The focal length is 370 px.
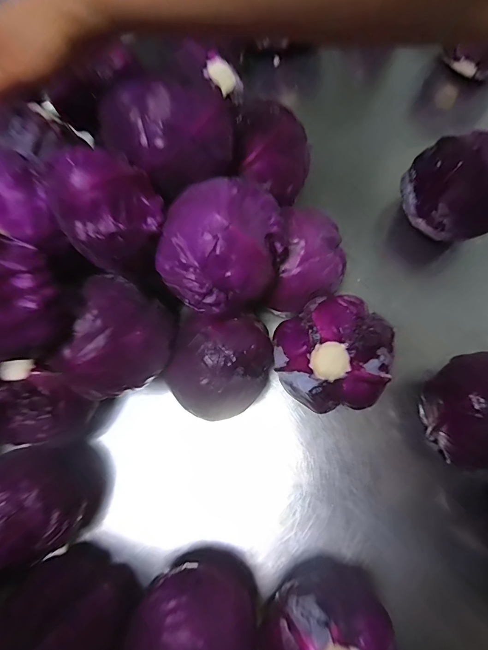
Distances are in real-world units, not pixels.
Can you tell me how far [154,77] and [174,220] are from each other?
101mm

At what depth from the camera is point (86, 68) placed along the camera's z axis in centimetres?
36.6

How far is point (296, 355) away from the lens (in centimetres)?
30.4

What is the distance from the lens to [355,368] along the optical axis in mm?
293

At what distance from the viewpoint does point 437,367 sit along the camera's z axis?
37.3 cm

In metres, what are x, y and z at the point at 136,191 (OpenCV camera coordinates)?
(-0.072, -0.090, 0.249)

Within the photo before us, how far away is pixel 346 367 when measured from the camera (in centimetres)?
29.2

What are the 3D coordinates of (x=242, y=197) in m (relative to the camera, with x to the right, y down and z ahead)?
(-0.001, -0.089, 0.258)

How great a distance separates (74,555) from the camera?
320 mm

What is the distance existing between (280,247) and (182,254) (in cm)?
8.2

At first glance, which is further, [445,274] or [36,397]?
[445,274]

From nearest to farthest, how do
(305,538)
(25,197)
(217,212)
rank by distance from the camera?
(217,212), (25,197), (305,538)

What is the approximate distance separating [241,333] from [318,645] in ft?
0.724

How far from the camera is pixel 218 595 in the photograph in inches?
10.71

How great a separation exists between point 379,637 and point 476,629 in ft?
0.636

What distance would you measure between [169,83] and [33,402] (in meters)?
0.259

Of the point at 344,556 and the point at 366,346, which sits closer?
the point at 366,346

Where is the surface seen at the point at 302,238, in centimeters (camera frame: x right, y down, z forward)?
(5.1, -7.5, 32.1)

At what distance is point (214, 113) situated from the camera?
0.286m

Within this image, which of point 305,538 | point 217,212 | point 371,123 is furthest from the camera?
point 371,123

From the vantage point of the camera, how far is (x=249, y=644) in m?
0.272

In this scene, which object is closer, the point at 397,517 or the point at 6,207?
the point at 6,207

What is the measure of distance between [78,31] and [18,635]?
0.404 meters
